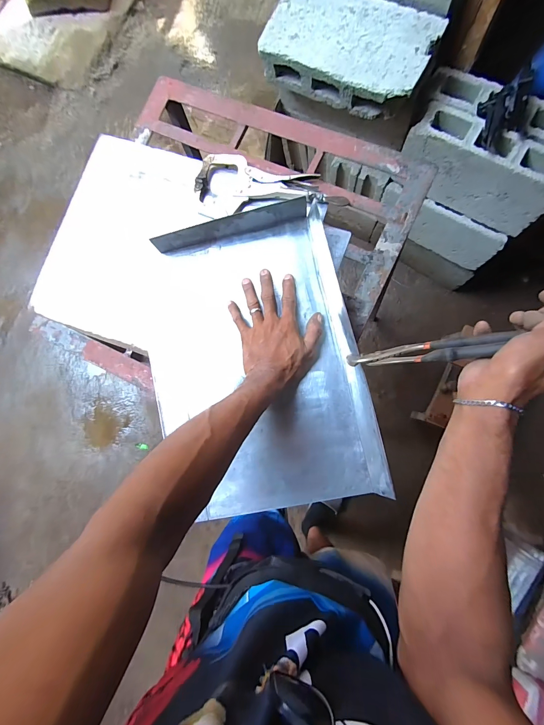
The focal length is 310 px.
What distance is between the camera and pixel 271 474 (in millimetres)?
492

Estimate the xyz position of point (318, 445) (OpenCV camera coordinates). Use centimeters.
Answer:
(7.2, 12.8, 48.9)

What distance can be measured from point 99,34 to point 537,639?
3259 mm

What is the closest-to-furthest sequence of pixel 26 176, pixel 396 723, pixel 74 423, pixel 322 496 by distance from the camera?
pixel 396 723, pixel 322 496, pixel 74 423, pixel 26 176

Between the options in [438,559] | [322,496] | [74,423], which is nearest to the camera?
[438,559]

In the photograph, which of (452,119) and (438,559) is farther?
(452,119)

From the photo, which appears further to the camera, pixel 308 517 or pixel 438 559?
pixel 308 517

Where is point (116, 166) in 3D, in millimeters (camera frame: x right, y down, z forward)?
(-283, -356, 572)

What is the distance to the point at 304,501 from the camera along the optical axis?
0.480m

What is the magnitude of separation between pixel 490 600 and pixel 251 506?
0.308 metres

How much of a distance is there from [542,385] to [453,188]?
0.835 m

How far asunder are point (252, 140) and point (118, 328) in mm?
1001

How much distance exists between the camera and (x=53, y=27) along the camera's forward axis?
5.482ft

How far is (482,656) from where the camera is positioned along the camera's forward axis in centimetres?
27.3

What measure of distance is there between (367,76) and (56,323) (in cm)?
85.4

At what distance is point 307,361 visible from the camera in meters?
0.483

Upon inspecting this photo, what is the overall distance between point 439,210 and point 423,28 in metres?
0.419

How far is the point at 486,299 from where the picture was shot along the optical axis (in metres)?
1.361

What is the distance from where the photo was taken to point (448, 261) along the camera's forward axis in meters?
1.137

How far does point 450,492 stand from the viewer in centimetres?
30.8

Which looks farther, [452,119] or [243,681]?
[452,119]

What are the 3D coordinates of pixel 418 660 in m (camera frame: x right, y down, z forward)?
(0.139, 0.283, 0.300)

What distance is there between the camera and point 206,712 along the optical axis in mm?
190
